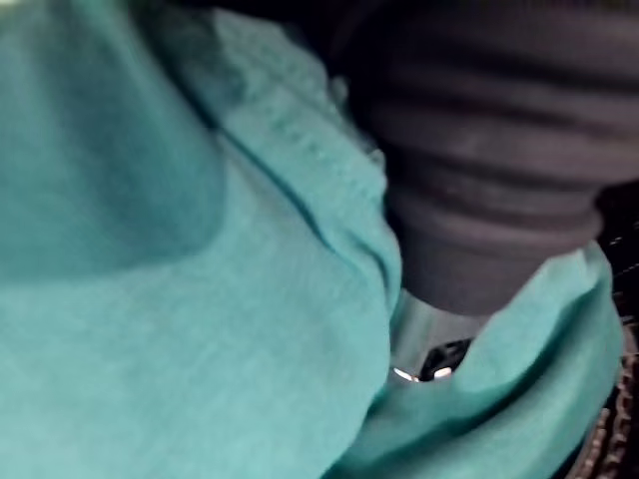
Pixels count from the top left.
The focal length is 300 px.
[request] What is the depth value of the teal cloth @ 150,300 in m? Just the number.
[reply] 0.042
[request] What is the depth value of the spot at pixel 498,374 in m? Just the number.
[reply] 0.084
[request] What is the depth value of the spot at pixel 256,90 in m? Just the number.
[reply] 0.052
